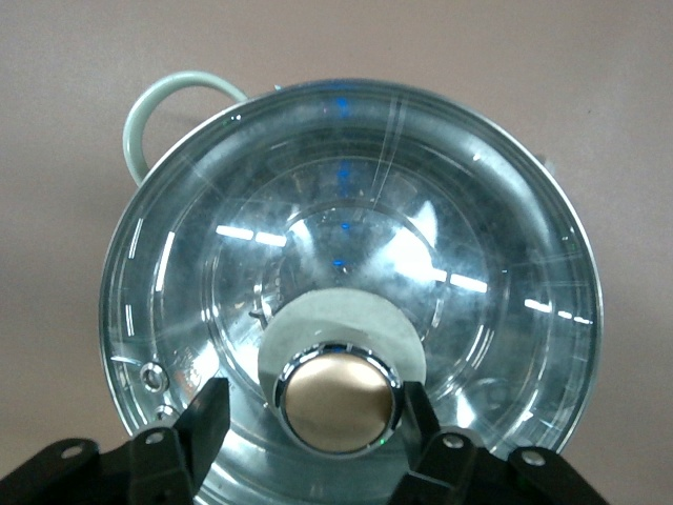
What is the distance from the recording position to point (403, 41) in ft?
0.997

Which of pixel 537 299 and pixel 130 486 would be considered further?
pixel 537 299

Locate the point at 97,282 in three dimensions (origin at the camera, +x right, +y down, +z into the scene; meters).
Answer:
(-0.204, 0.021, 0.340)

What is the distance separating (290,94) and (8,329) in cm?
34.2

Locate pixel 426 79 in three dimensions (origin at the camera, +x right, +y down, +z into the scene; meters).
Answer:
(0.066, -0.134, 0.307)

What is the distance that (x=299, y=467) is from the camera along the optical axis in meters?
0.234

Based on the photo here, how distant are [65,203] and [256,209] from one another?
0.682ft

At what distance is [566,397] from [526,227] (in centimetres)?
8.4

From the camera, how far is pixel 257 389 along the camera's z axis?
0.242 m

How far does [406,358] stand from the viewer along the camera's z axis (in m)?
0.163

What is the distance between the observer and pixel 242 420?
9.41 inches

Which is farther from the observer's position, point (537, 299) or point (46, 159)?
point (46, 159)

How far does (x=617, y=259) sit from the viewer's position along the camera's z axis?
321 mm

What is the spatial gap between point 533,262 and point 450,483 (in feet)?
0.468

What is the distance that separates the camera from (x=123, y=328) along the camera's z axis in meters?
0.202

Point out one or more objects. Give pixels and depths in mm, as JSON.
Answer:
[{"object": "copper-coloured knob", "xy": [337, 400], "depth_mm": 140}]

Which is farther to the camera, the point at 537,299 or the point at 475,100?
the point at 475,100

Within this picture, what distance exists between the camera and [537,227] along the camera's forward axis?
194mm
